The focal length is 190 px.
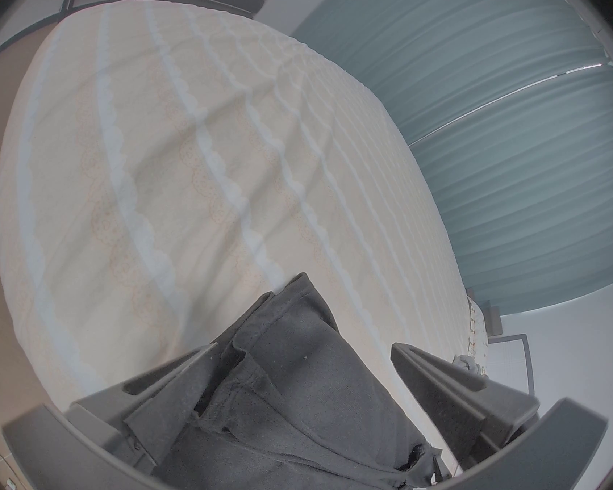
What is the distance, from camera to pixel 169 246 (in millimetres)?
107

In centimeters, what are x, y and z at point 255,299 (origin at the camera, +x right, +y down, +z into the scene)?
(-3.9, 4.1, 13.6)

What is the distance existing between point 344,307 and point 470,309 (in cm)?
150.7

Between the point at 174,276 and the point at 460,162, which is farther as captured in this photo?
the point at 460,162

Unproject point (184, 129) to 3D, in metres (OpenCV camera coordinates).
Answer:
(-0.103, -0.100, 0.129)

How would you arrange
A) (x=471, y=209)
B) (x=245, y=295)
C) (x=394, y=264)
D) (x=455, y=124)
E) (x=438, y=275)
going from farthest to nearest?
(x=471, y=209) → (x=455, y=124) → (x=438, y=275) → (x=394, y=264) → (x=245, y=295)

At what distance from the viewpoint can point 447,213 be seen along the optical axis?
4.345 ft

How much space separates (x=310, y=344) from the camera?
0.150m

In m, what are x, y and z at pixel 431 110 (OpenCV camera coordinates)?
(0.937, -1.024, 1.082)

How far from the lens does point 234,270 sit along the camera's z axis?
0.132m

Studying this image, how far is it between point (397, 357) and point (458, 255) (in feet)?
6.050

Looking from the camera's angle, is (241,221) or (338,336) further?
(338,336)

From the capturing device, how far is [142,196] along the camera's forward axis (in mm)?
99

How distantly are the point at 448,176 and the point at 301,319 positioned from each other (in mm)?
1652

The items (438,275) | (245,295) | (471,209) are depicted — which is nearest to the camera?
(245,295)

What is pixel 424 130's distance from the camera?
3.874 ft

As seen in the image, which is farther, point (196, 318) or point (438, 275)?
point (438, 275)

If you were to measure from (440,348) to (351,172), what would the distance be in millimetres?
529

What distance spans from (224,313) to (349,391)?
0.154 m

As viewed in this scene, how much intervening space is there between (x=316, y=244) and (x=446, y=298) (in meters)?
0.653

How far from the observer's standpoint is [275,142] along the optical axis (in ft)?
0.658

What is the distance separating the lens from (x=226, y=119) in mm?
163

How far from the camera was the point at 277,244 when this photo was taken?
0.542 feet
